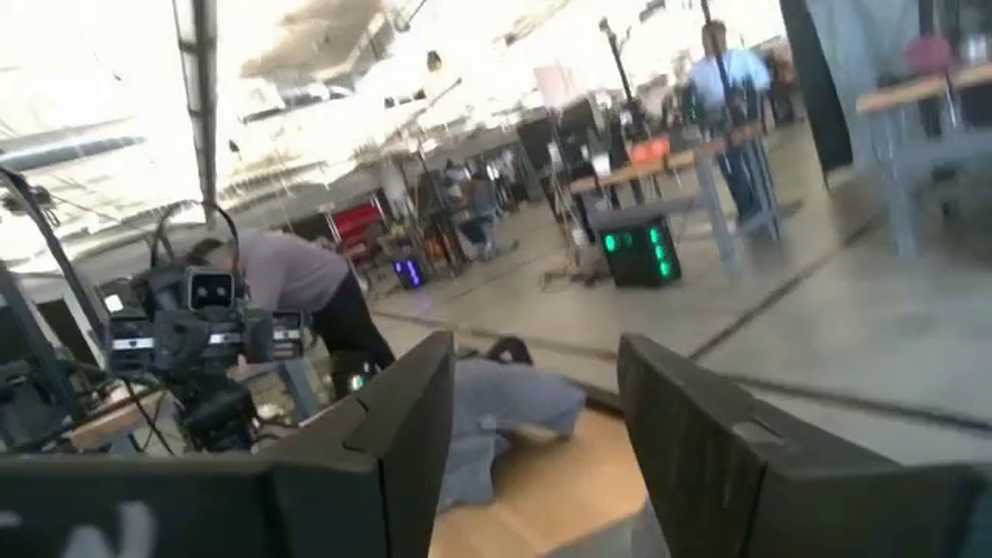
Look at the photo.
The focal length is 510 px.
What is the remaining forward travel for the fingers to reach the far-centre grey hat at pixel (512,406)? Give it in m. about 0.327 m
